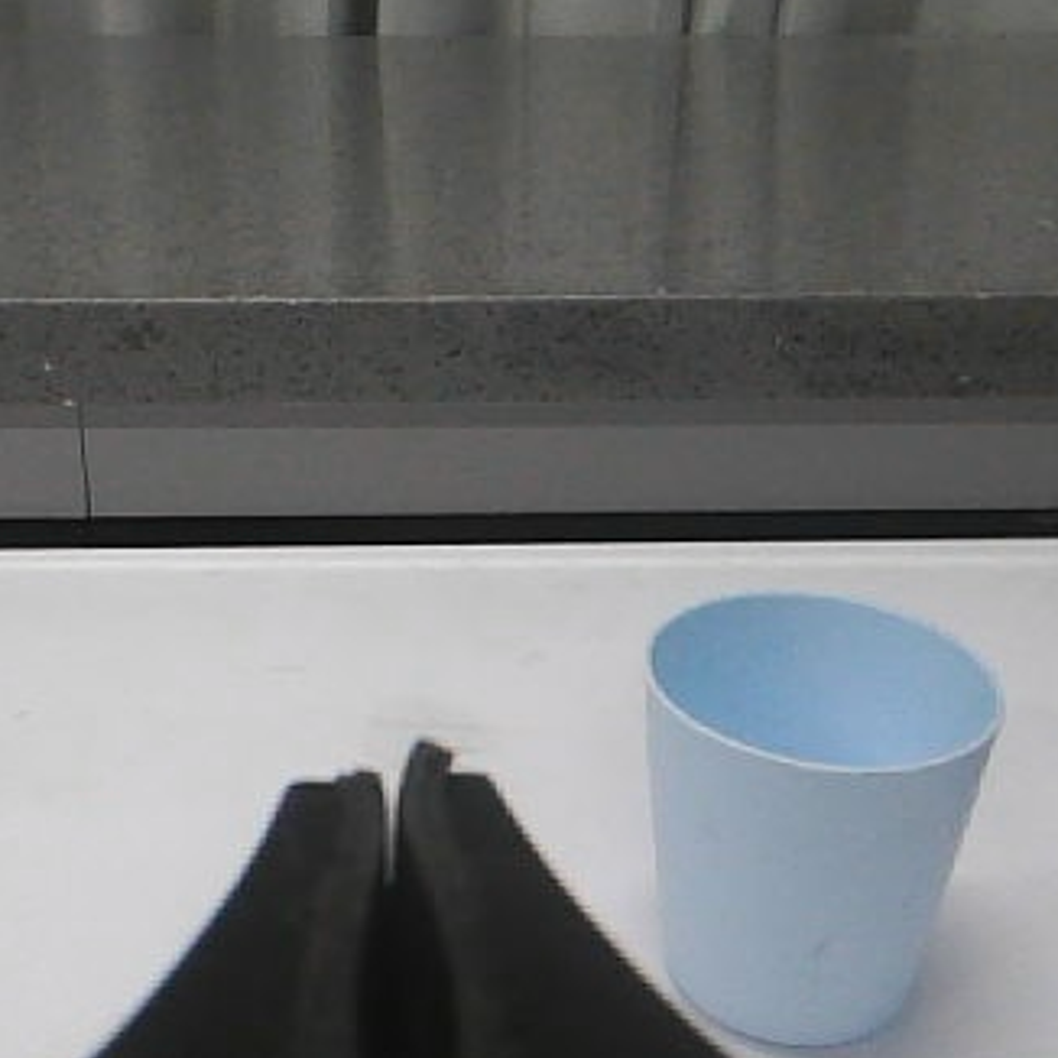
### Tell me how far into the scene the cup @ (822, 816) sits, measured from the camera. Use centimeters.
32.7 cm.

### teleop here, will the cup @ (822, 816) fit between the pads at 3 cm open? True or false?
False.

### Longest side of the cup @ (822, 816) — how long (centimeters)?
10.4 cm.

